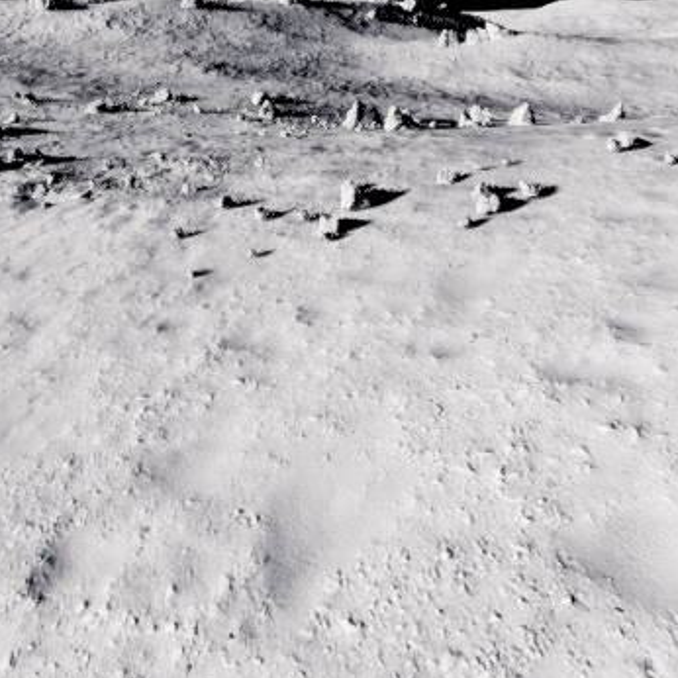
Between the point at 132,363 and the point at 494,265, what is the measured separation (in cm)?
506

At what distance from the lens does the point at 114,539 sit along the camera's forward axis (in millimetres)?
6032

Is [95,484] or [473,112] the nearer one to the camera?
[95,484]

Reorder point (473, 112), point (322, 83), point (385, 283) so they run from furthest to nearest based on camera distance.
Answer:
1. point (322, 83)
2. point (473, 112)
3. point (385, 283)

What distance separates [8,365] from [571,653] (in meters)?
7.92

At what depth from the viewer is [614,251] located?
27.3 feet

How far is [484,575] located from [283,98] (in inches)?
2037

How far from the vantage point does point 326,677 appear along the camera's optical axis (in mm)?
4533

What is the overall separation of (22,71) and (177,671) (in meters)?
71.3

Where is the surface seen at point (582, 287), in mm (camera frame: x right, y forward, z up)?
(3159, 7746, 675)

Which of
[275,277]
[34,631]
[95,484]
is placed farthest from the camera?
[275,277]

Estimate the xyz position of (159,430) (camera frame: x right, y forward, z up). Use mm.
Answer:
(-1882, 7231, -933)

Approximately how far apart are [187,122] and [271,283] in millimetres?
31847

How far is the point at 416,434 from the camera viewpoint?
6.26 metres

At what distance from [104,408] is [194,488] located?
2.10 m

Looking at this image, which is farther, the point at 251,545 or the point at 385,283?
the point at 385,283

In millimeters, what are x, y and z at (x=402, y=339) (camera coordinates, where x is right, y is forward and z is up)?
(802, 7648, 13)

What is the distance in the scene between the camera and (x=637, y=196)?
972 cm

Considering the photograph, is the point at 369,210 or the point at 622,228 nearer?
the point at 622,228

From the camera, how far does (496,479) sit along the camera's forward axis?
553 centimetres

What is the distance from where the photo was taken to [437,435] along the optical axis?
242 inches

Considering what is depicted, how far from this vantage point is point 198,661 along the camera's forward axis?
16.0 ft

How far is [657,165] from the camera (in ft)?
35.1
